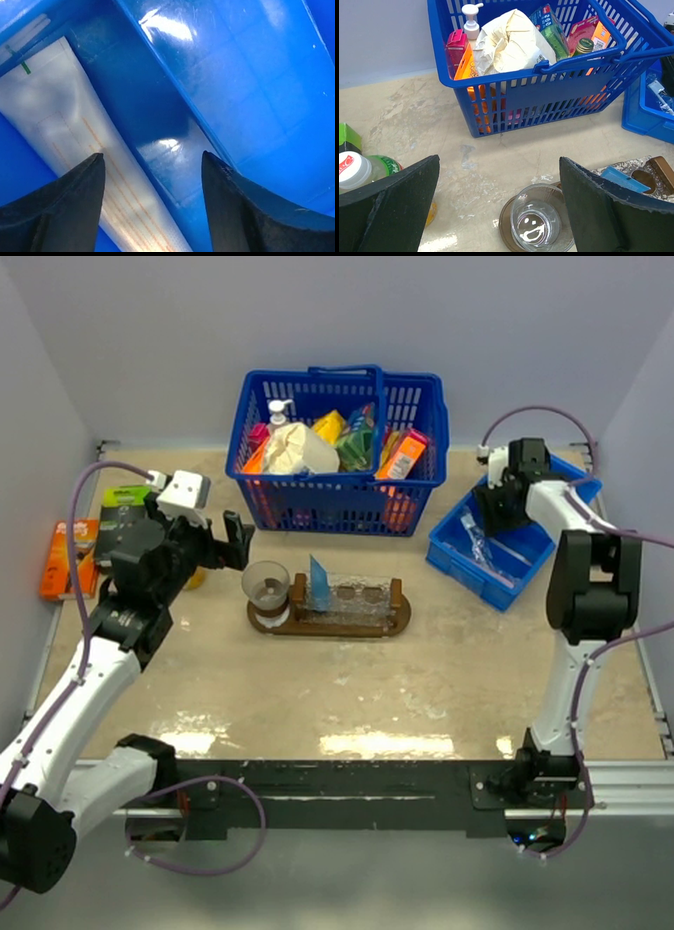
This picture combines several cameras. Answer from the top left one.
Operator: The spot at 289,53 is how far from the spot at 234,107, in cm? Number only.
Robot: 4.1
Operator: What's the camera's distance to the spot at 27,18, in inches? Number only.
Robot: 2.9
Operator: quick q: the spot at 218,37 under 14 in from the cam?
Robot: Yes.
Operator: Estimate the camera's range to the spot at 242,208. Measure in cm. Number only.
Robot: 8.0
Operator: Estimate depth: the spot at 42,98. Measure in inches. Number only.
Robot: 5.6
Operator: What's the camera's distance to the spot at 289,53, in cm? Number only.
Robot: 16.7
